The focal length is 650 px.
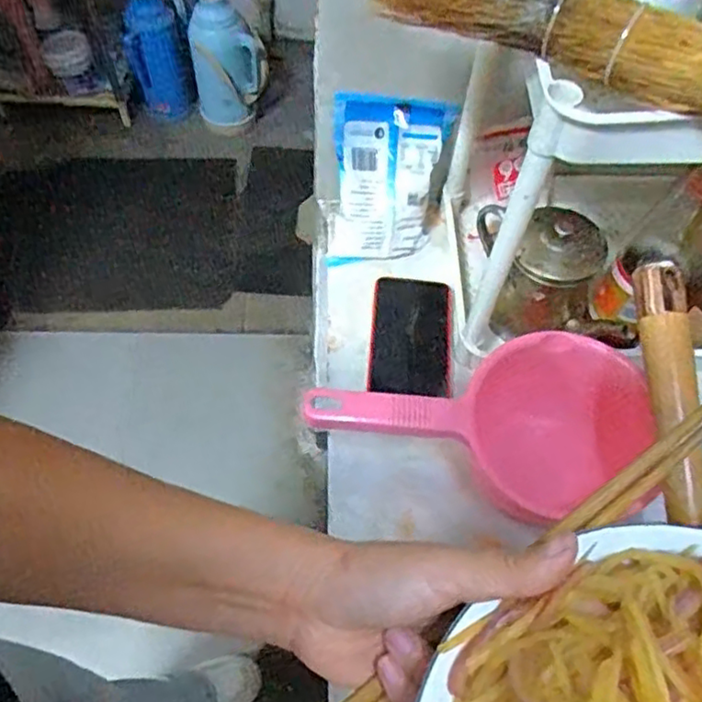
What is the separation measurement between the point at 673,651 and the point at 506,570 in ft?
0.191

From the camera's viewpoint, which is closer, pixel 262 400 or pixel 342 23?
pixel 342 23

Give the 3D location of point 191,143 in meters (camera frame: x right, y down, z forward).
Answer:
(-0.452, -0.587, 1.857)

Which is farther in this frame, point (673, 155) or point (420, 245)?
point (420, 245)

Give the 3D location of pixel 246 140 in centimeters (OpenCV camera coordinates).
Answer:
(-31.0, -62.7, 194.7)

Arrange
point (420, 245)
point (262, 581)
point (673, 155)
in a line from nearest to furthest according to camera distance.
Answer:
1. point (262, 581)
2. point (673, 155)
3. point (420, 245)

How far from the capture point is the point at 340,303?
2.118 ft

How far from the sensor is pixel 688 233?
533mm

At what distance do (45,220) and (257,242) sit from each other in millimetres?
638

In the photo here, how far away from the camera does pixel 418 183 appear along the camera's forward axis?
2.108 feet

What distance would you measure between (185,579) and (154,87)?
1.711m

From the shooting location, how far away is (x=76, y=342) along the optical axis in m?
1.430

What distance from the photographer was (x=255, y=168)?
1.796 metres

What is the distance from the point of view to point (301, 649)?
26.8 cm

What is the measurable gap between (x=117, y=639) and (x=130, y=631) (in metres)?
0.022

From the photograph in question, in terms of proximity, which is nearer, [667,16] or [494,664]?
[494,664]

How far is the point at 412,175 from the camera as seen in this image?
25.17 inches

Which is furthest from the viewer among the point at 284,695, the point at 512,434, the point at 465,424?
the point at 284,695

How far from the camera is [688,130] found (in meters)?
0.369

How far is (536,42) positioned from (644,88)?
6.5 cm

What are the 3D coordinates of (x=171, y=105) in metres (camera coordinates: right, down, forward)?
(-0.484, -0.662, 1.764)

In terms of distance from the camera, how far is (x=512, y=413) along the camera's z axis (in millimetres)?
558

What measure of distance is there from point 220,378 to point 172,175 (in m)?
0.754
